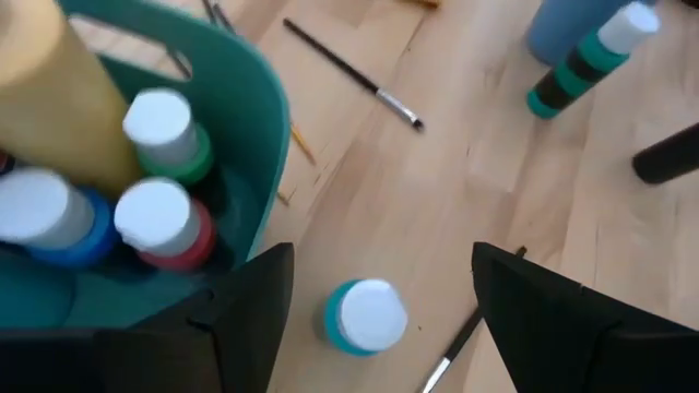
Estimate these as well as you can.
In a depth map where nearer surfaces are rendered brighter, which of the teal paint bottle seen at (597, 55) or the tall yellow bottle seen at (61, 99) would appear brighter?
the tall yellow bottle

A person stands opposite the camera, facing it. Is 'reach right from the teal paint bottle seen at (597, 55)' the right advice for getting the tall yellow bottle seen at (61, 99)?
yes

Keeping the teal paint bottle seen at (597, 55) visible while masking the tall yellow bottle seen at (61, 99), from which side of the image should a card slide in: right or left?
left

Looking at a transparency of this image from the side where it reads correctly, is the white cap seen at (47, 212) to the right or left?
left

